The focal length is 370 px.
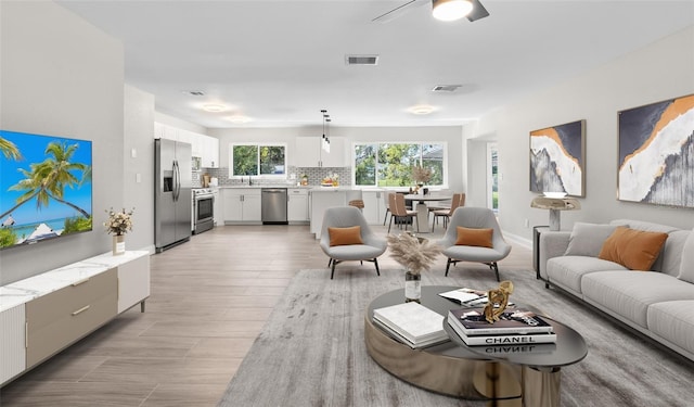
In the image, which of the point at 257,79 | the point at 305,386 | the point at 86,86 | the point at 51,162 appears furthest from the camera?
the point at 257,79

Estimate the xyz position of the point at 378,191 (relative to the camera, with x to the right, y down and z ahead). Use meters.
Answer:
(0.83, -0.31, 9.67)

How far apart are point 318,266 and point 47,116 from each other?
333 centimetres

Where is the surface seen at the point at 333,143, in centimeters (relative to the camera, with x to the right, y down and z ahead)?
(-35, -154, 961)

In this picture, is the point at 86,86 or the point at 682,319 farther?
the point at 86,86

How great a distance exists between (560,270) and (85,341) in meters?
4.16

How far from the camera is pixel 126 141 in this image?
5168 mm

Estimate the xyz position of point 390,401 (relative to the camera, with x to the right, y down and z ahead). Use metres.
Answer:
(0.24, 1.07, 2.01)

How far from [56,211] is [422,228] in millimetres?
6690

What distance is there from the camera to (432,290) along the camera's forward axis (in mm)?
2992

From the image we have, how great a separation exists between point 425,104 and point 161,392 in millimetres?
6163

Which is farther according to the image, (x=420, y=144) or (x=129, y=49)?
(x=420, y=144)

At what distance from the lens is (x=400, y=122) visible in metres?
9.06

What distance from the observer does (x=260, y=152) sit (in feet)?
33.5

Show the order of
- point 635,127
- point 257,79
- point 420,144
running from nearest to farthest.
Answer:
point 635,127
point 257,79
point 420,144

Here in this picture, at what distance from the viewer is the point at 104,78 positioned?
344cm

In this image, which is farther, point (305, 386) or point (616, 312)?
point (616, 312)

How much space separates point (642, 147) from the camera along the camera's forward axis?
3.79 m

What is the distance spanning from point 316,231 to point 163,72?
3965 millimetres

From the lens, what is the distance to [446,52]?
163 inches

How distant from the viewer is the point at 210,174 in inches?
400

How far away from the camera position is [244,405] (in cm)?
199

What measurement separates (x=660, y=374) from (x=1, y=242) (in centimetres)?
416
